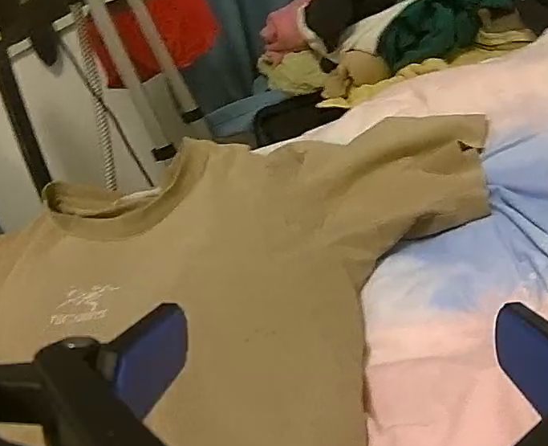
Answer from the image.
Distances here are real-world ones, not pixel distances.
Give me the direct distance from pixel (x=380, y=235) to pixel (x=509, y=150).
14.4 cm
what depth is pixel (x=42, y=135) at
178.8 cm
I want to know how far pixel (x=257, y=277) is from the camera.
47.1 cm
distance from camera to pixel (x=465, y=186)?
43.4 cm
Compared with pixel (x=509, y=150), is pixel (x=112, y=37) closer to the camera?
no
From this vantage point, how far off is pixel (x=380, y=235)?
42.6 cm
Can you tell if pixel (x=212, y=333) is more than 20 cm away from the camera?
yes
